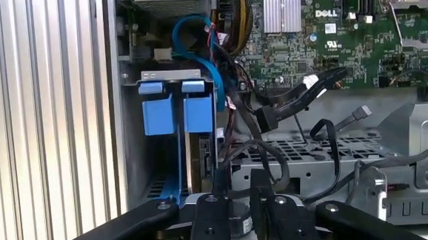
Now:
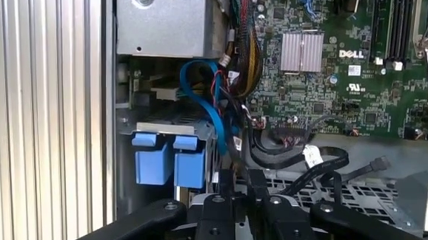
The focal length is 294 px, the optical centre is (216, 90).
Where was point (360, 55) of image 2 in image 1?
[334, 14]
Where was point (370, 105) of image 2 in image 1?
[347, 59]
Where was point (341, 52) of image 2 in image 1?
[317, 12]
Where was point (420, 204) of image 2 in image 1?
[404, 135]
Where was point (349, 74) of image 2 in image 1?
[326, 32]
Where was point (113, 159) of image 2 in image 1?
[120, 110]
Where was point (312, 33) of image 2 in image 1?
out of view
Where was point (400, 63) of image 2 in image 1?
[371, 17]
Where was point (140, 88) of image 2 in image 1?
[138, 44]
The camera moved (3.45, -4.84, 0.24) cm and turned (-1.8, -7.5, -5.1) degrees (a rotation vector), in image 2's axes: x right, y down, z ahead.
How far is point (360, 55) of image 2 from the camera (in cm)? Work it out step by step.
Match in image 1: (334, 14)
Lens distortion: small
With the camera's turn undone = (334, 14) rotated by (1.8, 7.5, 5.1) degrees = (390, 12)
Parallax in y = 12 - 55 = -43 px
Pixels from centre = 12 - 90 = -78 px
Depth = (focal length × move down - pixels from centre × move ahead) / parallax = (294 × (-4.84) - (-78) × 0.24) / (-43) = (-1422.96 - (-18.72)) / (-43) = -1404.24 / (-43) = 32.7 cm
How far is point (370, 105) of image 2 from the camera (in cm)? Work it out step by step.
Match in image 1: (347, 59)
Lens distortion: small
With the camera's turn undone = (347, 59) rotated by (1.8, 7.5, 5.1) degrees = (400, 62)
Parallax in y = 62 - 105 = -43 px
Pixels from centre = 62 - 90 = -28 px
Depth = (focal length × move down - pixels from centre × move ahead) / parallax = (294 × (-4.84) - (-28) × 0.24) / (-43) = (-1422.96 - (-6.72)) / (-43) = -1416.24 / (-43) = 32.9 cm
